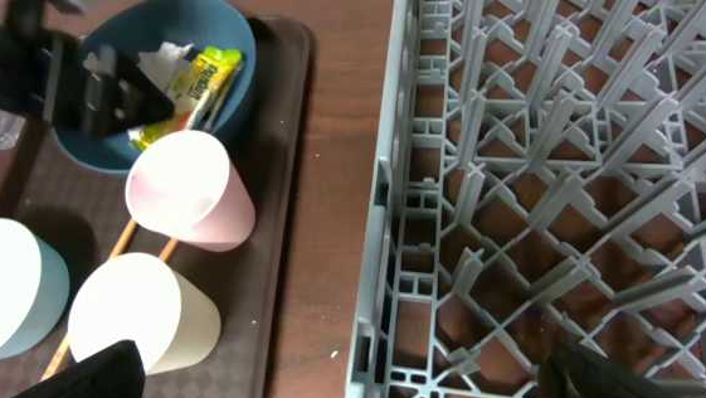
<question>Distance from the jaw tips to the brown tray @ (61,197) along the approach axis? (Unit: millimeters) Reply in plain English.</question>
<answer>That'd be 299 mm.</answer>
<question>Operator question: is the brown tray @ (61,197) to the gripper's left in this view?</question>
<answer>Yep</answer>
<question>Looking down the gripper's axis, how far ahead of the tips is the pale whitish cup @ (140,304)? (Unit: millimeters) Reply in plain English.</question>
<answer>136 mm in the pointing direction.</answer>
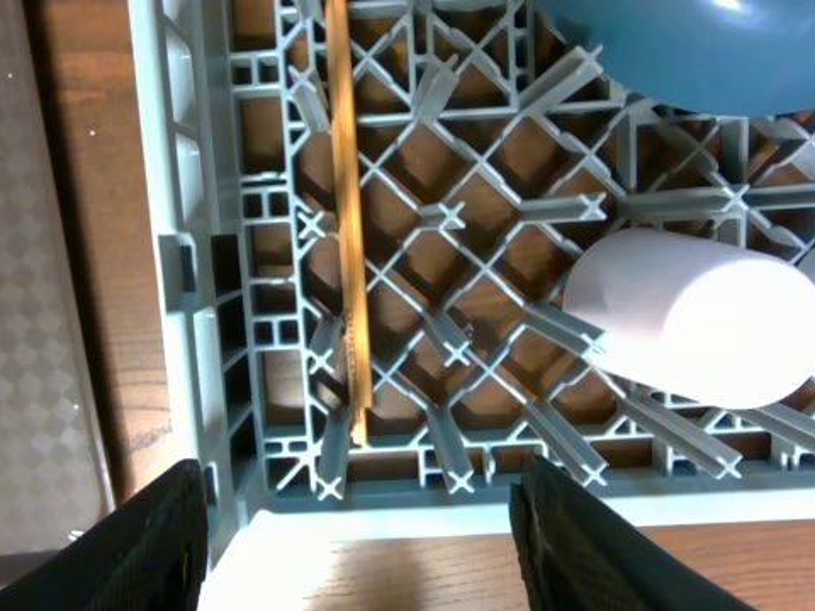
<question>Distance from the jaw tips to the pale whitish cup @ (708,313) along the approach axis? (Unit: millimeters) Reply in plain English.</question>
<answer>That'd be 104 mm.</answer>
<question>Operator question: is the pale whitish cup @ (708,313) to the gripper's left in this view?</question>
<answer>Nope</answer>
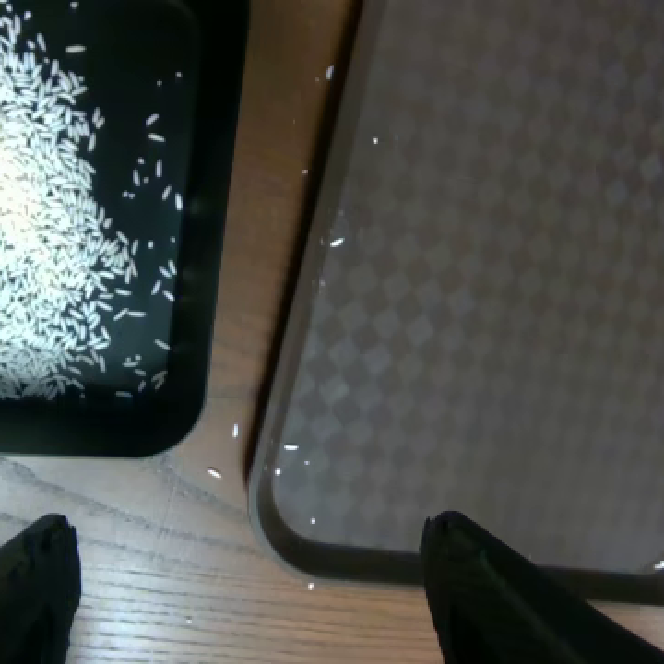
<question>Distance from the jaw tips to the brown tray @ (567,255) along the approach axis? (Unit: millimeters) Reply in plain English.</question>
<answer>That'd be 215 mm.</answer>
<question>Operator question: is the black tray @ (150,39) to the gripper's left in this view?</question>
<answer>Yep</answer>
